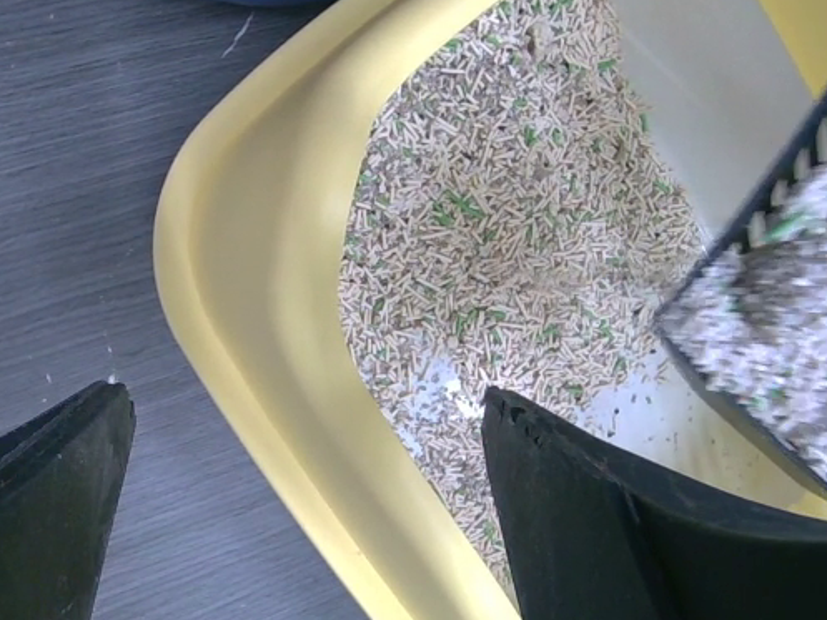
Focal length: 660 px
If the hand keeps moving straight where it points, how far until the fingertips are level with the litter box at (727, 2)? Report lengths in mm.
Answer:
Approx. 215 mm.
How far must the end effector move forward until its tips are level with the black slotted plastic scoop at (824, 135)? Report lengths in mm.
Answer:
About 68 mm, forward only.
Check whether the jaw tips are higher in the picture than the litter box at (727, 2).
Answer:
No.
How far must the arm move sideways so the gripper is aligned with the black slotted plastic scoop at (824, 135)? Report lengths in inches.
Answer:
Roughly 5.5 in to the right for the black slotted plastic scoop at (824, 135).
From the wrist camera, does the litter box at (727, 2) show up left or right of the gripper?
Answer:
Should be right.
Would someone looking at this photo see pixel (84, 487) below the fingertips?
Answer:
Yes.
